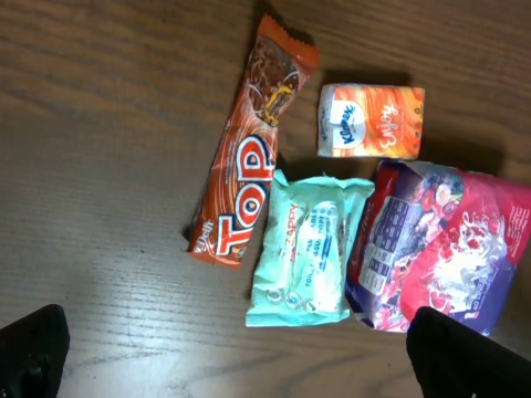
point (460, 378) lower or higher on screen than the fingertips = lower
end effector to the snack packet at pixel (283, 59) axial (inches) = 7.3
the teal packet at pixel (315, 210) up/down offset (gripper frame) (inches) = down: 1.9
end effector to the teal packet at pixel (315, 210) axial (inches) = 6.2
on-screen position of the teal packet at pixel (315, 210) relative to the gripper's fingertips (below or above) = above
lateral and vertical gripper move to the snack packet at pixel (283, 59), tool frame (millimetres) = right: 32; up: 51
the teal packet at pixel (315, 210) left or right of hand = right
